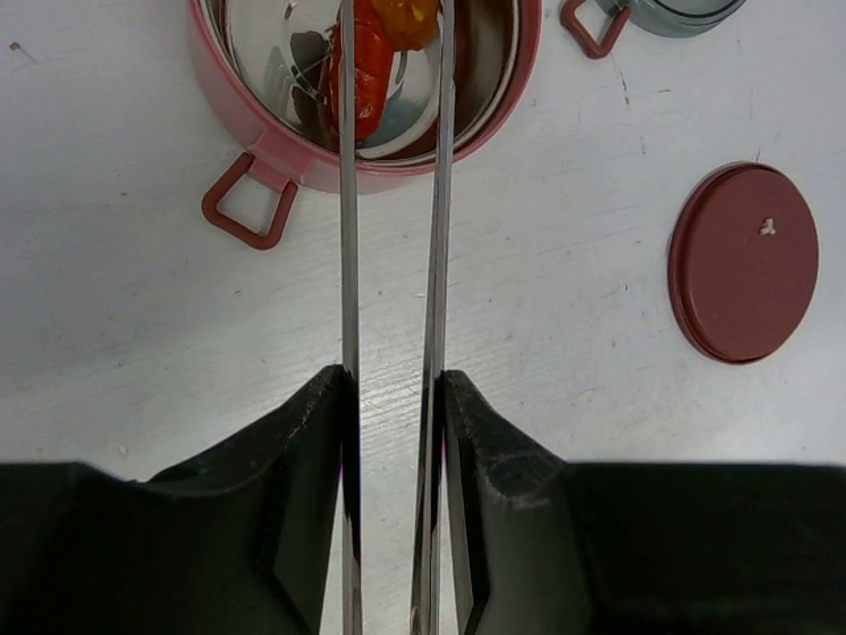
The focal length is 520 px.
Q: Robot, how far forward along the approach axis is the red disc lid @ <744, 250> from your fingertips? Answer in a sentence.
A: Along the tool axis, the red disc lid @ <744, 250> sits beyond the tool tip by 18.5cm.
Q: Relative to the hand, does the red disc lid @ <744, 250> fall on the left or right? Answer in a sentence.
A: The lateral correction needed for the red disc lid @ <744, 250> is to the right.
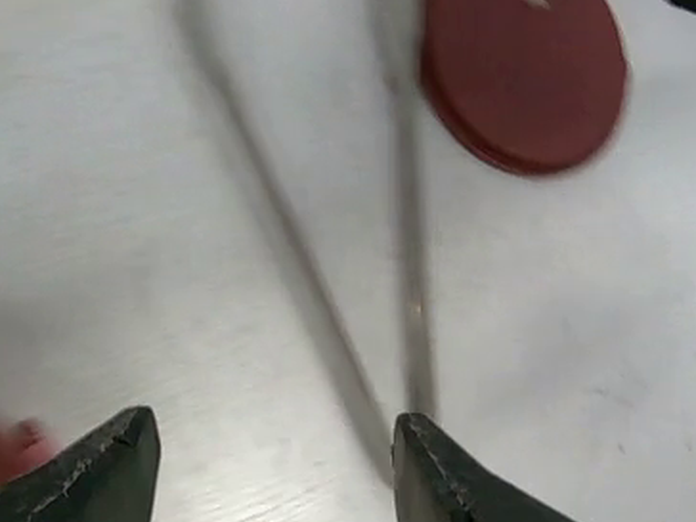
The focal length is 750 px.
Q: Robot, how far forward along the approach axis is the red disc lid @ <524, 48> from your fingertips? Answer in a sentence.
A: Along the tool axis, the red disc lid @ <524, 48> sits beyond the tool tip by 30.4cm.
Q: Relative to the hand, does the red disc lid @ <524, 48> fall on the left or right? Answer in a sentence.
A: The lateral correction needed for the red disc lid @ <524, 48> is to the right.
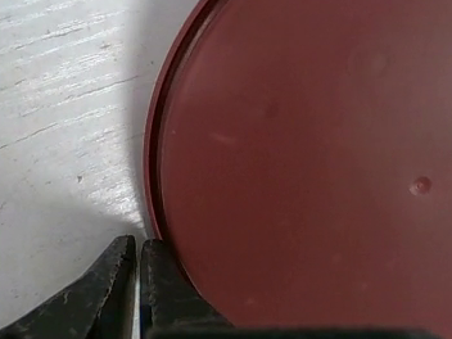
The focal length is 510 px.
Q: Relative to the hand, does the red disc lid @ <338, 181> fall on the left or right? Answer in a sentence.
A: The lateral correction needed for the red disc lid @ <338, 181> is to the right.
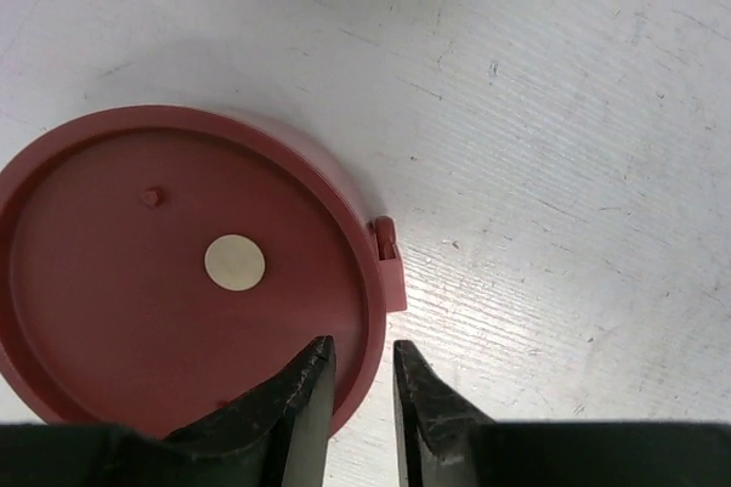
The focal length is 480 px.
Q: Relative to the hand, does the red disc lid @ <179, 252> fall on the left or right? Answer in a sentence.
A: The lateral correction needed for the red disc lid @ <179, 252> is to the left.
